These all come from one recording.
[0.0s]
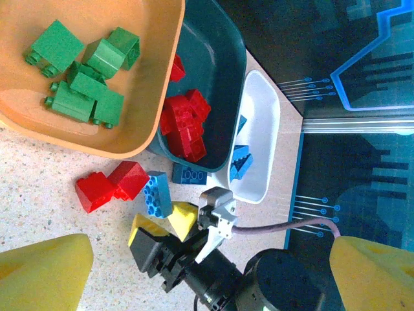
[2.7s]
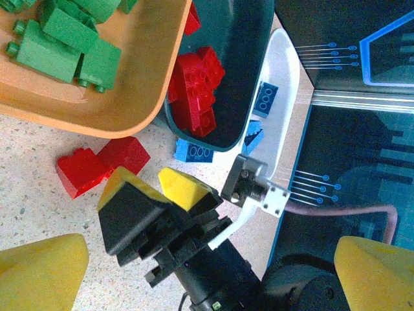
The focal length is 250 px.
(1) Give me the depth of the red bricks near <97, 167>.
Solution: Close to 23.2 cm.
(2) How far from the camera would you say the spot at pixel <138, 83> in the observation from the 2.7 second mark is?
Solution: The spot at pixel <138, 83> in the observation from the 2.7 second mark sits about 23.0 cm away.
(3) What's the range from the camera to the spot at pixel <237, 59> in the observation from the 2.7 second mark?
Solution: I'd estimate 37.0 cm.
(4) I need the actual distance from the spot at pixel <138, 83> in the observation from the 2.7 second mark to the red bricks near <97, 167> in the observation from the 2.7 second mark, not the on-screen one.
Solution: About 8.6 cm.
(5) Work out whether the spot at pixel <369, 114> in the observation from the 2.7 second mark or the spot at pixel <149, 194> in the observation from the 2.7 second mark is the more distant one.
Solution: The more distant is the spot at pixel <369, 114> in the observation from the 2.7 second mark.
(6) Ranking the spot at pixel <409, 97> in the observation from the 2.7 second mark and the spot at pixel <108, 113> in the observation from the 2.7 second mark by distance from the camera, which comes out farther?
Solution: That's the spot at pixel <409, 97> in the observation from the 2.7 second mark.
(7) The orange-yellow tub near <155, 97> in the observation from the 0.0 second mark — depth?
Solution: It's roughly 29.5 cm from the lens.
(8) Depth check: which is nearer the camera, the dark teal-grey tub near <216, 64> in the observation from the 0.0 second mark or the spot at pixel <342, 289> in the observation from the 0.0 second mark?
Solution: I'd say the spot at pixel <342, 289> in the observation from the 0.0 second mark.
